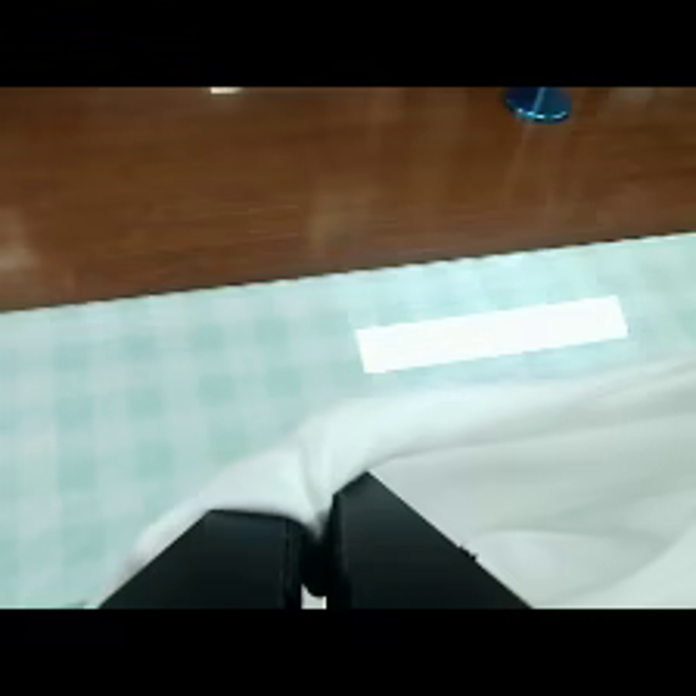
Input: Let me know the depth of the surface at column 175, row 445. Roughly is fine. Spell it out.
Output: seventy-nine centimetres
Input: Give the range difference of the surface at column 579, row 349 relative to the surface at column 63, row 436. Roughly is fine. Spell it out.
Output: thirteen centimetres
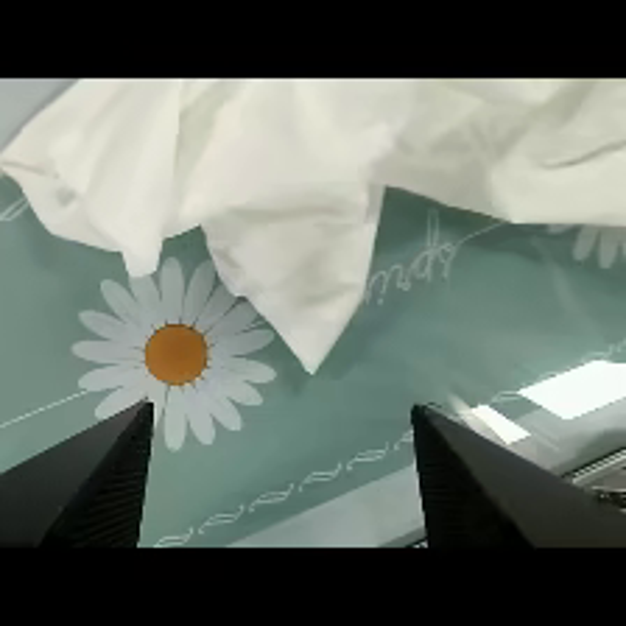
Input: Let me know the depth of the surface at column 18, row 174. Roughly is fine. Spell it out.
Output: thirty-seven centimetres
